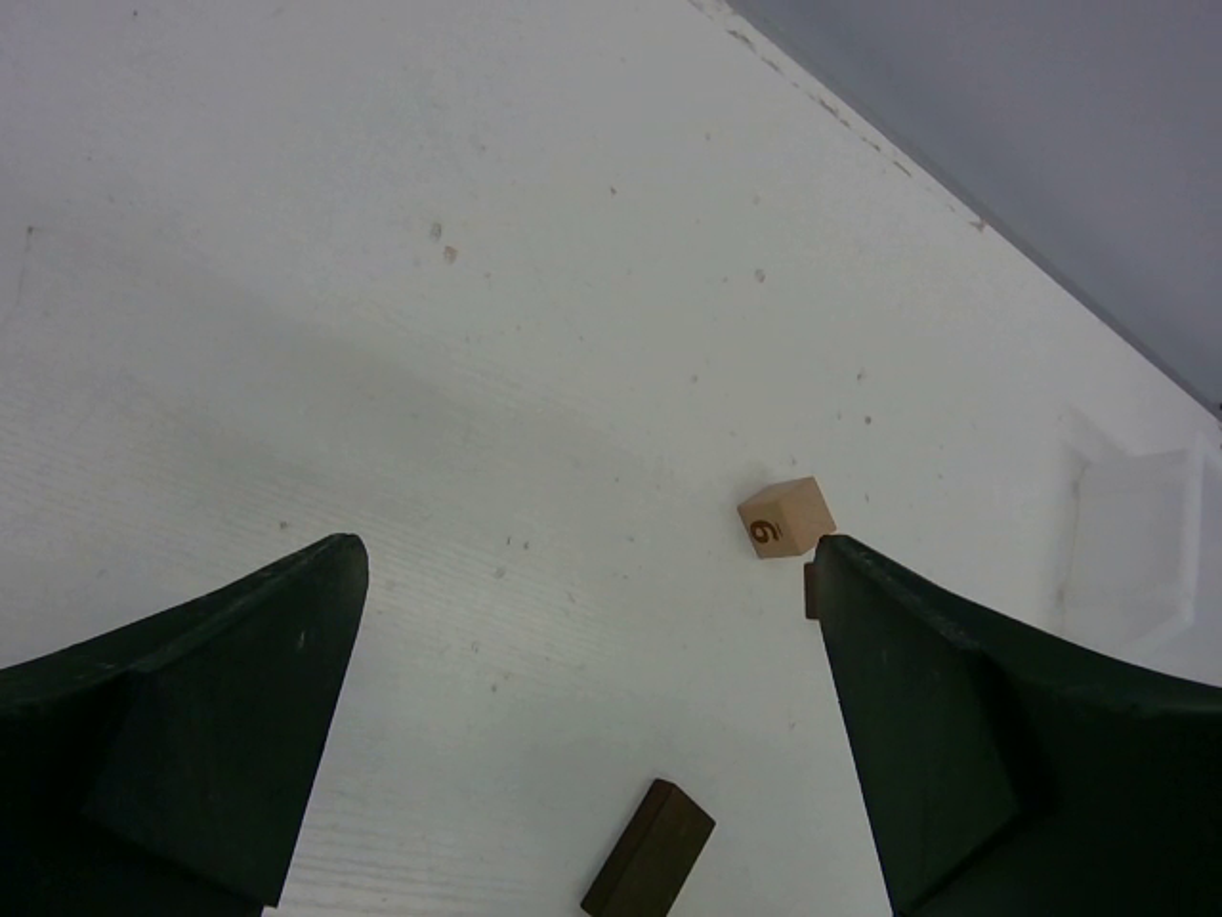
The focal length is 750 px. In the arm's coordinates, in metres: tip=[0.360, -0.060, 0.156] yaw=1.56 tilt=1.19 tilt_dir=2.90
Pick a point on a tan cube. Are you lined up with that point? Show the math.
Tan cube: at (785, 516)
Spot straight below the gripper: (383, 632)
Offset right in the image ≈ 0.177 m
Offset up in the image ≈ 0.059 m
Image right, in the arm's axes = (cos(yaw), sin(yaw)) = (cos(1.56), sin(1.56)) = (0.011, 1.000)
Image up, in the arm's axes = (-sin(yaw), cos(yaw)) = (-1.000, 0.011)
Move = offset right × image right + offset up × image up = 0.177 × (0.011, 1.000) + 0.059 × (-1.000, 0.011) = (-0.057, 0.178) m
New position = tip + move = (0.360, -0.060) + (-0.057, 0.178) = (0.303, 0.118) m
Distance to move = √((-0.057)² + 0.178²) = 0.187 m
Lined up (within 0.02 m)? 0.187 ≥ 0.02, so no
